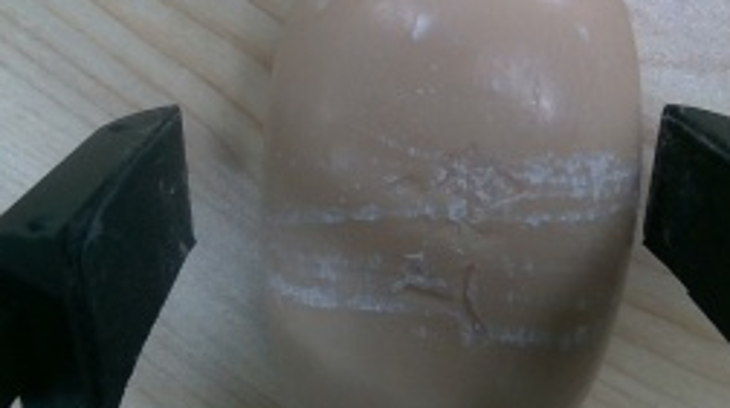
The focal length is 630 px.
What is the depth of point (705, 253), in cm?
8.2
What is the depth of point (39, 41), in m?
0.11
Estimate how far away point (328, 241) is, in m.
0.08
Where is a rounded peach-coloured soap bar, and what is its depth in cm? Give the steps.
Pixel: (456, 125)
Edges: (268, 183), (636, 195)
Apparent span = √((636 - 268)² + (195 - 183)²) = 368 px
Real span ≈ 4.6 cm
Depth = focal length · real span / apparent span = 630 · 4.6 / 368 = 7.9 cm
